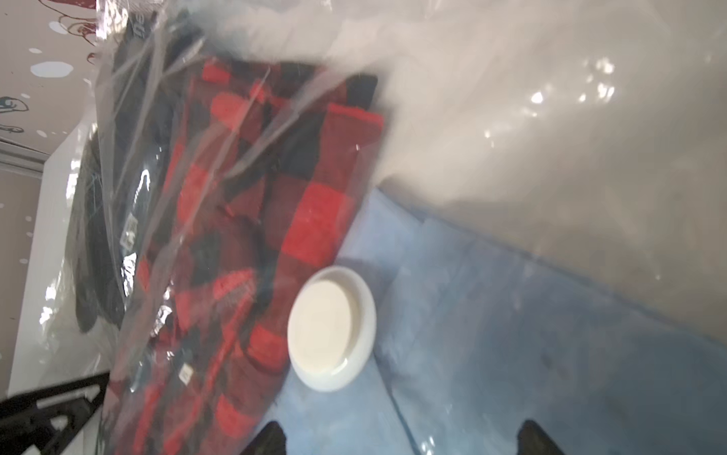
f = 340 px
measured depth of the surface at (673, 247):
4.3 inches
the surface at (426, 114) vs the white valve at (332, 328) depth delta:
0.9 inches
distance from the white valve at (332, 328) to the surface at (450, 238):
2.5 inches
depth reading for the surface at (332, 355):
5.9 inches
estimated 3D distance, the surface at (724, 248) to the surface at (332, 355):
5.8 inches
